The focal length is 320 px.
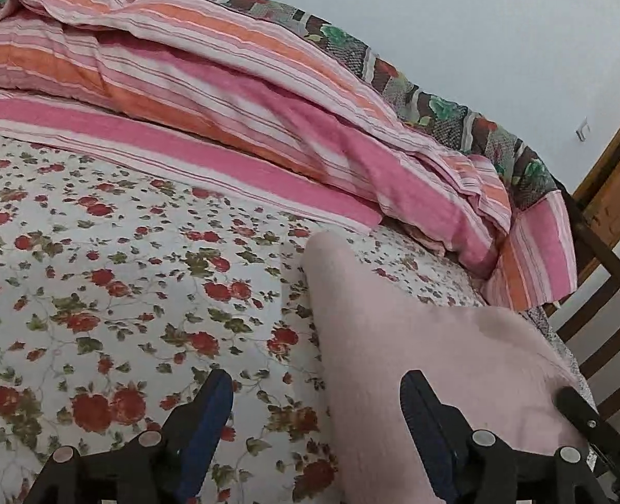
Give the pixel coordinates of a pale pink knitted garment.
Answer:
(405, 338)

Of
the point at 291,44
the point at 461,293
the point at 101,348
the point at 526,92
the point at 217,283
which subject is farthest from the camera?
the point at 526,92

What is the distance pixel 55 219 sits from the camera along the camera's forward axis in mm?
208

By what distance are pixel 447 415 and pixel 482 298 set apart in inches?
24.50

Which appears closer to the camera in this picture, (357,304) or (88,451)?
(88,451)

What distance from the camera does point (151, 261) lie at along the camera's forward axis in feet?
0.774

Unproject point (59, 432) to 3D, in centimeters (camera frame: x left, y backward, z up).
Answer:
(12.6, -10.1, -8.3)

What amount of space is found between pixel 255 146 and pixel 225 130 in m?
0.054

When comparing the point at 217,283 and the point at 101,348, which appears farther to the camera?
the point at 217,283

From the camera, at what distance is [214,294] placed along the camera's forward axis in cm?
24.3

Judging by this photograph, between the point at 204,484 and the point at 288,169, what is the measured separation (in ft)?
1.447

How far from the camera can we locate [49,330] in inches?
5.47

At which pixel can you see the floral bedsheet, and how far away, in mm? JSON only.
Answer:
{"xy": [63, 271], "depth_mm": 178}

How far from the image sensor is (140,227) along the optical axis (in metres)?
0.263

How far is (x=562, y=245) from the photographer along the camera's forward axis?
51.8 centimetres

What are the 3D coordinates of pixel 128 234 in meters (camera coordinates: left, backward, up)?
(0.158, -0.246, 0.019)

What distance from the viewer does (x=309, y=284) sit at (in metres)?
0.302

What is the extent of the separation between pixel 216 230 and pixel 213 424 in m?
0.254

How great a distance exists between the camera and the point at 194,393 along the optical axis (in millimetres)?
161
